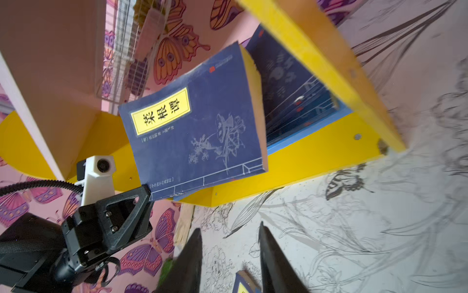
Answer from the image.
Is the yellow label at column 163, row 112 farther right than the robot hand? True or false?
false
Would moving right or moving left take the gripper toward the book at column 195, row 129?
left
